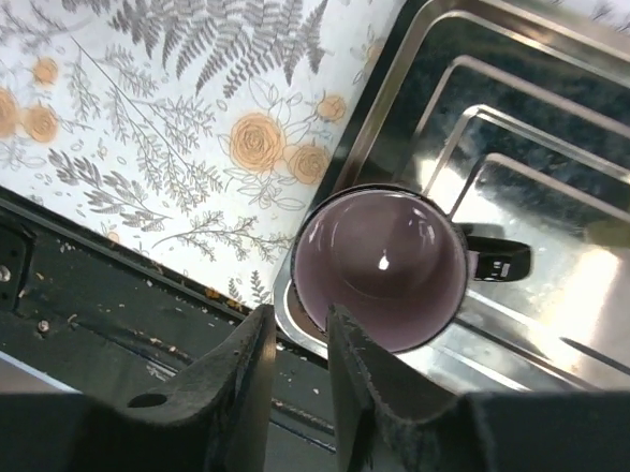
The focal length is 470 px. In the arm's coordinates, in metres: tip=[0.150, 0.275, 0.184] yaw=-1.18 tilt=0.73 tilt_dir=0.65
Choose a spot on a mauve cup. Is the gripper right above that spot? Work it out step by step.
Mauve cup: at (387, 261)
Going straight down, the gripper lands at: (352, 251)
Gap right in the picture ~ 0.021 m
Gap up in the picture ~ -0.007 m
Picture right, in the arm's axes = (cos(yaw), sin(yaw)) = (cos(-1.18), sin(-1.18)) = (0.381, -0.925)
Picture up, in the arm's axes = (-sin(yaw), cos(yaw)) = (0.925, 0.381)
Move = gap right * picture right + gap up * picture up = 0.021 * (0.381, -0.925) + (-0.007) * (0.925, 0.381) = (0.002, -0.022) m
Goal = tip + move = (0.150, 0.275) + (0.002, -0.022) = (0.152, 0.253) m
Distance to move = sqrt(0.002**2 + (-0.022)**2) = 0.022 m
Lined up (within 0.02 m)? 0.022 >= 0.02, so no
